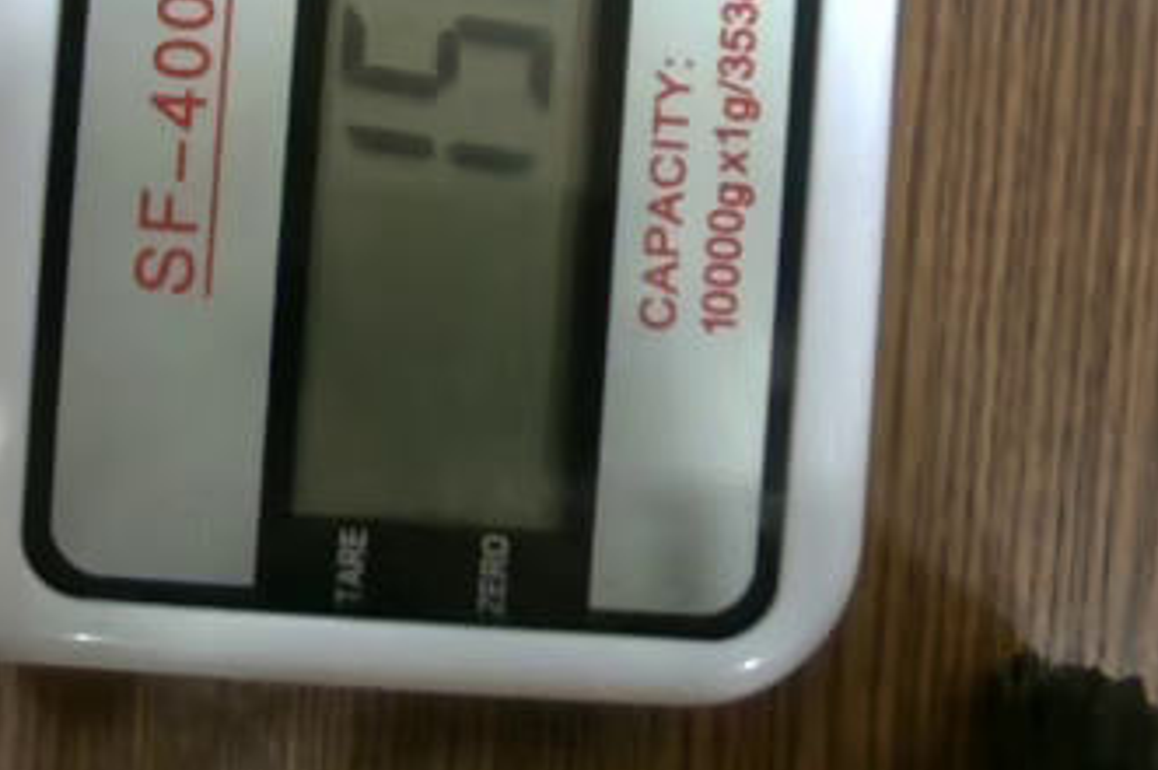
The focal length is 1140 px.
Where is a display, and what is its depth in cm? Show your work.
Location: (460, 50)
Edges: (318, 163), (583, 182)
Span in pixels = sqrt((583 - 318)^2 + (182 - 163)^2) = 266 px
Actual span: about 2.0 cm
Distance = focal length * actual span / span in pixels = 1140 * 2.0 / 266 = 8.6 cm
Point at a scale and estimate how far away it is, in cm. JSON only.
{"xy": [218, 306], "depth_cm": 8.4}
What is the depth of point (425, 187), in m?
0.084
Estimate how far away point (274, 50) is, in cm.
8.4
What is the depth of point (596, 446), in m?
0.084
